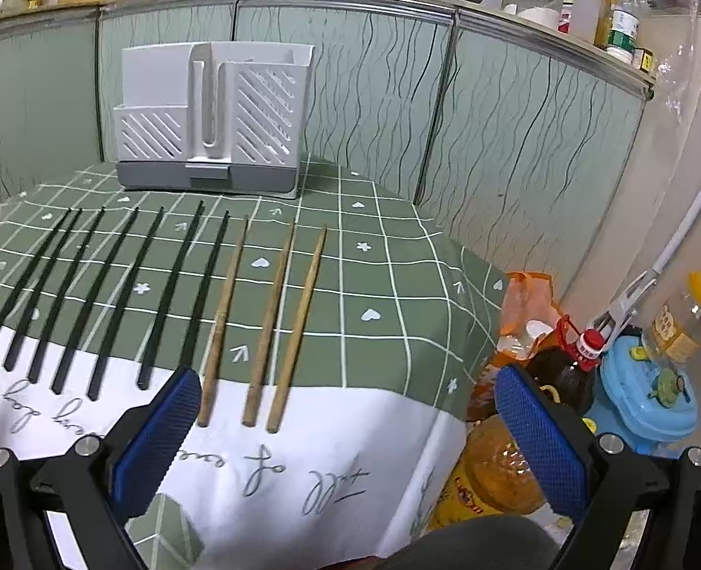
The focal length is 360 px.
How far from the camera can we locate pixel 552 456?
0.072m

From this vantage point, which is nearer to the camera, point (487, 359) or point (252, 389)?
point (252, 389)

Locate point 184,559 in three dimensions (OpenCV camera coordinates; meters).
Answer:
(-0.081, 0.137, 0.128)

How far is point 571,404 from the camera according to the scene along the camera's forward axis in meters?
0.503

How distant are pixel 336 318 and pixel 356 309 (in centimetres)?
2.1

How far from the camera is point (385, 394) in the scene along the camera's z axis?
0.771 ft

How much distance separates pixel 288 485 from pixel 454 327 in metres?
0.197

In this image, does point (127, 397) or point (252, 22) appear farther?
point (252, 22)

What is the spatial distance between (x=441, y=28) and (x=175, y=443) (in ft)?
2.365

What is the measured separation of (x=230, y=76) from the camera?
0.329 meters

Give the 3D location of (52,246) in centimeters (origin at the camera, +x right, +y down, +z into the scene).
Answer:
(-31.2, -3.6, 28.4)

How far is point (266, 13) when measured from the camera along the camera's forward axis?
1.872ft

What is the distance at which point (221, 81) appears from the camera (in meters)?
0.332

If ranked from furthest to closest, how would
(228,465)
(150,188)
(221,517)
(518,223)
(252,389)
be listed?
1. (518,223)
2. (150,188)
3. (252,389)
4. (228,465)
5. (221,517)

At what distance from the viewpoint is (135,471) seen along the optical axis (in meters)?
0.064

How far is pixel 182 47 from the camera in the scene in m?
0.314

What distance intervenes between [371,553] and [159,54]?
0.555 metres

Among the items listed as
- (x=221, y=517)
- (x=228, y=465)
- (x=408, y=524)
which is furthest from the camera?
(x=408, y=524)

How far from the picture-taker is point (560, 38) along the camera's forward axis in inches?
18.91

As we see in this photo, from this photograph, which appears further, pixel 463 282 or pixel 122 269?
pixel 463 282

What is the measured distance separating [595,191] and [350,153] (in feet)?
1.788

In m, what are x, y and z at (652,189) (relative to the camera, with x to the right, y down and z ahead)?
(0.582, -0.175, 0.500)

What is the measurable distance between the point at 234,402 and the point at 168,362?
0.057m
